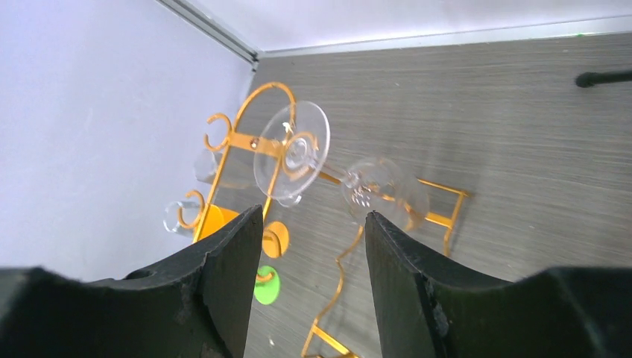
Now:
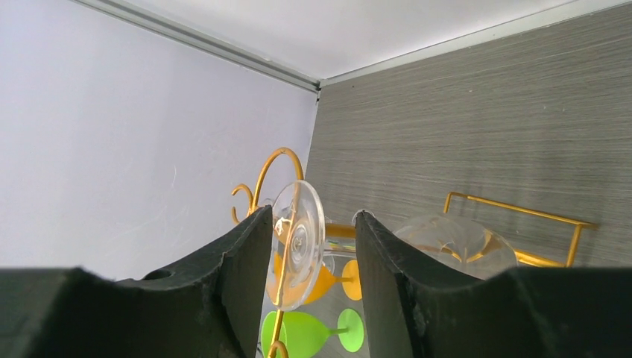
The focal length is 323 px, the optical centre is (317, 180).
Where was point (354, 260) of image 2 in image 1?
[276, 222]
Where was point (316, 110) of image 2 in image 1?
[250, 80]
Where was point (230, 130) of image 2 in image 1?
[159, 82]
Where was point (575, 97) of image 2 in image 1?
[470, 101]
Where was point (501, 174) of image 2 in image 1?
[412, 153]
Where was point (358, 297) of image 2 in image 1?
[277, 255]
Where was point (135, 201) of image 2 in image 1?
[35, 137]
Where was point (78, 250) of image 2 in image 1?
out of view
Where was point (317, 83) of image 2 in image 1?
[254, 53]
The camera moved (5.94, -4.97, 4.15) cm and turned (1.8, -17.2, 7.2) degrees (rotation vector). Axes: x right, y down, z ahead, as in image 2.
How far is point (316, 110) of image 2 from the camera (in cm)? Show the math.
Match in image 1: (250, 80)
Lens distortion: small
Without the rotation = (250, 80) rotated by (-1.8, 17.2, -7.2) degrees = (337, 96)
Shift in x = 337 - 316 = 21 px
Pixels from centre = 337 - 317 = 20 px
Depth = (focal length * move right - pixels from centre * move ahead) / shift = (323 * 5.94 - 20 * 4.15) / 21 = (1918.62 - 83) / 21 = 1835.62 / 21 = 87.4 cm
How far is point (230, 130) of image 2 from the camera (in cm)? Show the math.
Match in image 1: (159, 82)
Lens distortion: small
Without the rotation = (159, 82) rotated by (-1.8, 17.2, -7.2) degrees = (258, 114)
Shift in x = 258 - 230 = 28 px
Pixels from centre = 258 - 317 = -59 px
Depth = (focal length * move right - pixels from centre * move ahead) / shift = (323 * 5.94 - (-59) * 4.15) / 28 = (1918.62 - (-244.85)) / 28 = 2163.47 / 28 = 77.3 cm
